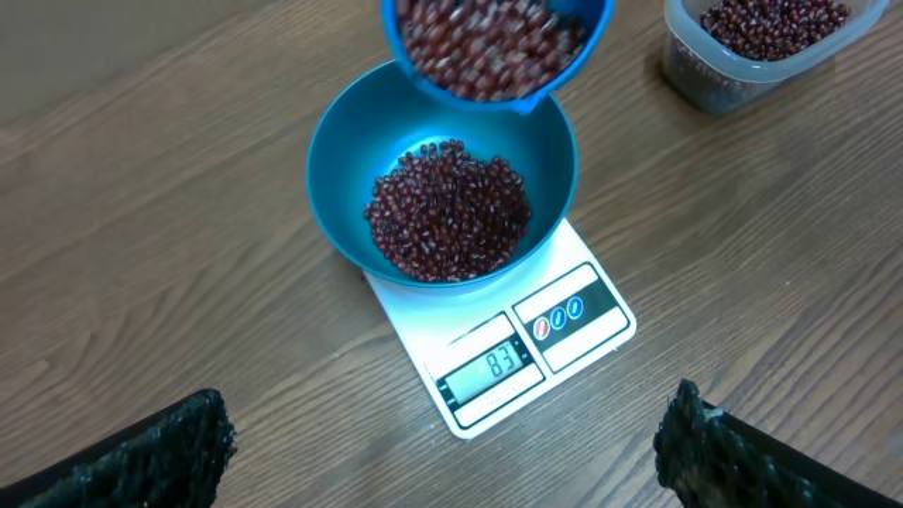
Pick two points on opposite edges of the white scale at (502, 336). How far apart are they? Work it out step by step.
True size ≈ 15.1 cm
Edges: (412, 360), (595, 259)
Size in the image = √((595 - 412)² + (360 - 259)²) = 209 px
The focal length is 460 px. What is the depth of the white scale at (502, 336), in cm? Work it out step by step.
Distance = focal length · true size / size in the image = 460 · 15.1 / 209 = 33.2 cm
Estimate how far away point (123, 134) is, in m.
0.430
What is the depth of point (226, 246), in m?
0.382
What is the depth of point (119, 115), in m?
0.439
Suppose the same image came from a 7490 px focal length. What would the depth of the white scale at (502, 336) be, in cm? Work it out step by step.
Distance = focal length · true size / size in the image = 7490 · 15.1 / 209 = 541.1 cm
